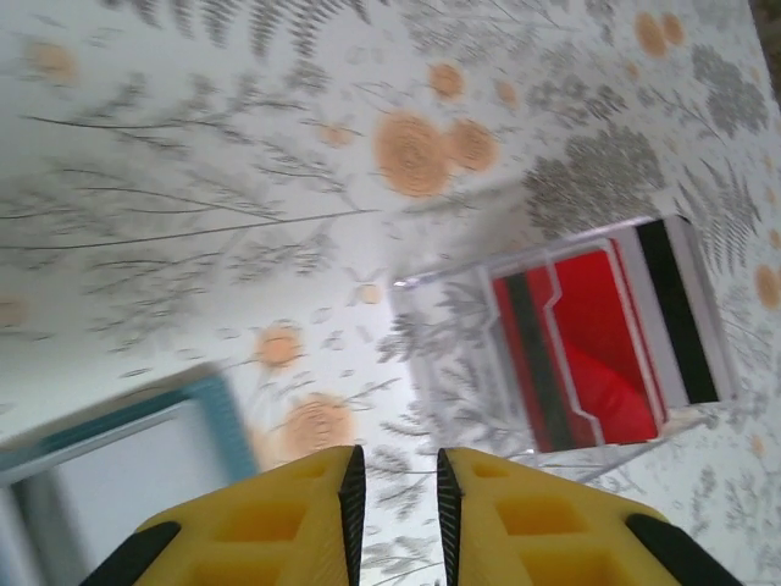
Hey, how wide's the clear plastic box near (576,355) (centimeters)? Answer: 14.1
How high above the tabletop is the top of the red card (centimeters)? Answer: 6.2
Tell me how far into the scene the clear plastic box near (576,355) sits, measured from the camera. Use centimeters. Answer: 21.5
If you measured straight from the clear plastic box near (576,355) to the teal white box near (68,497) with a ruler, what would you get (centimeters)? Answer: 19.9
